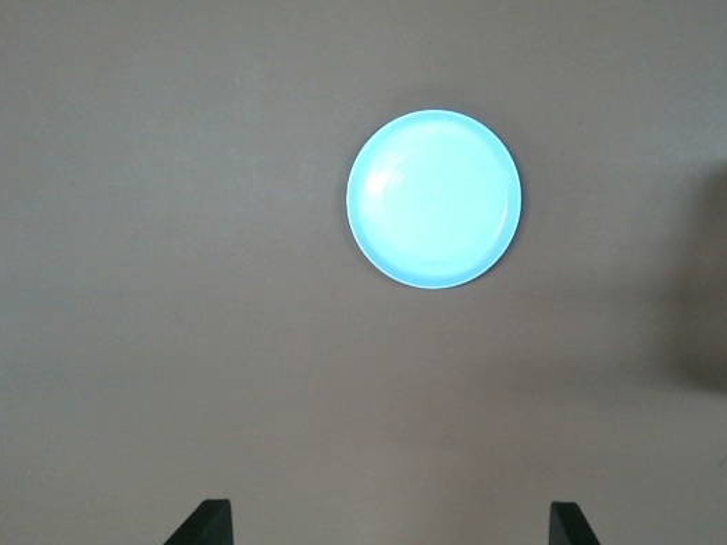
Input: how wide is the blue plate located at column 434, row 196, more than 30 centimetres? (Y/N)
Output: N
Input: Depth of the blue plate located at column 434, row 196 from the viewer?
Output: 57.8 centimetres
